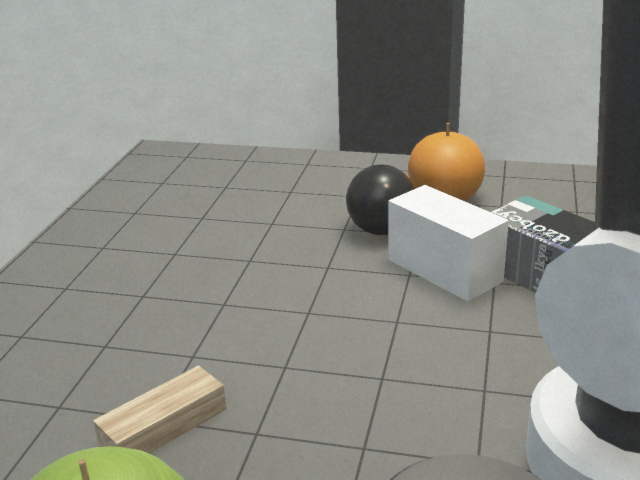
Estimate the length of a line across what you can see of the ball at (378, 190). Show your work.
Actual span ~ 5.0 cm
Opposite edges: (358, 226), (393, 166)
Apparent span = sqrt((393 - 358)**2 + (226 - 166)**2) = 69 px
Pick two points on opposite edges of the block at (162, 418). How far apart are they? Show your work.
Actual span ~ 2.9 cm
Opposite edges: (149, 392), (173, 439)
Apparent span = sqrt((173 - 149)**2 + (439 - 392)**2) = 53 px
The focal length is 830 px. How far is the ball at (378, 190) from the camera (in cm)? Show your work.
Depth = focal length * actual span / apparent span = 830 * 5.0 / 69 = 60.1 cm
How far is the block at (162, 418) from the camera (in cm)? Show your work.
Depth = focal length * actual span / apparent span = 830 * 2.9 / 53 = 45.4 cm
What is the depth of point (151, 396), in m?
0.444
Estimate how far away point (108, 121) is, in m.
2.852
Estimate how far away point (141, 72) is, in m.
3.329
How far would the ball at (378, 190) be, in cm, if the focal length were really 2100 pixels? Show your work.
Depth = focal length * actual span / apparent span = 2100 * 5.0 / 69 = 152.2 cm
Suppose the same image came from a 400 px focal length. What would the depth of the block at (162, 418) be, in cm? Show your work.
Depth = focal length * actual span / apparent span = 400 * 2.9 / 53 = 21.9 cm
